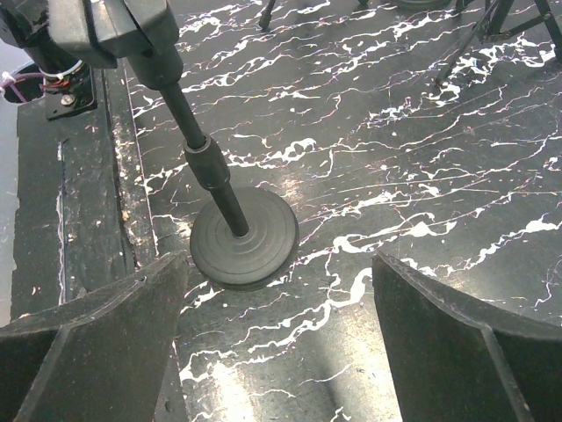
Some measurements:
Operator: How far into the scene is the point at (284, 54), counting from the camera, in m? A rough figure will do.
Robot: 0.48 m, roughly.
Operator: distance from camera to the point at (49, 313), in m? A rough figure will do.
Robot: I'd estimate 0.08 m.
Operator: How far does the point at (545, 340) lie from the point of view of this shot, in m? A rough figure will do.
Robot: Depth: 0.05 m.
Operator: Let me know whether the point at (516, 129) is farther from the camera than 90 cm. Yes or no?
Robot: No
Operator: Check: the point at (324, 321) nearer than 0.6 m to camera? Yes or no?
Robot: Yes
